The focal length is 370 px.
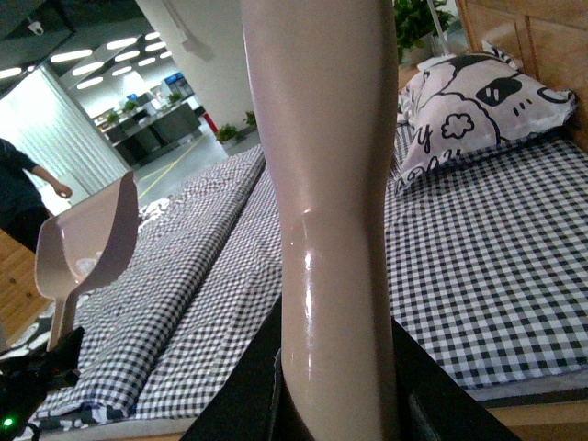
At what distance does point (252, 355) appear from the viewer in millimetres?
71

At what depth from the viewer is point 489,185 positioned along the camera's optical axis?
817 millimetres

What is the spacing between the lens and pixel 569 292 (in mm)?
521

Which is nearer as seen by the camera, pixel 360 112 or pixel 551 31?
pixel 360 112

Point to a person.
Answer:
(24,197)

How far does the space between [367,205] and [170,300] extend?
1.015 meters

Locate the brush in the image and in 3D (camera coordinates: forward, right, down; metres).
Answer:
(326,185), at (0.077, 0.007, -0.008)

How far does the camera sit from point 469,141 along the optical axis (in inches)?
33.48

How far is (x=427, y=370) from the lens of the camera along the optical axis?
69 mm

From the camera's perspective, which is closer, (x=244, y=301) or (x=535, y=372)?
(x=535, y=372)

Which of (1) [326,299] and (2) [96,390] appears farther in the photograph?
(2) [96,390]

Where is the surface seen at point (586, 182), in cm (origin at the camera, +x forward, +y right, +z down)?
(67.9, 54.8, -7.9)

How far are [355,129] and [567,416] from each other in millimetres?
609

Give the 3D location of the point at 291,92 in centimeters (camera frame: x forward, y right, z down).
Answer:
(8.4, -0.1, -3.0)

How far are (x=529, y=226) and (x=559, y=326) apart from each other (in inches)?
8.88

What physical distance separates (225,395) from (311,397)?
0.016 metres

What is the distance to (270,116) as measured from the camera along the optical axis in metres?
0.087

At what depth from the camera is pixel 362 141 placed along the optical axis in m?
0.079

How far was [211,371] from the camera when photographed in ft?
2.533
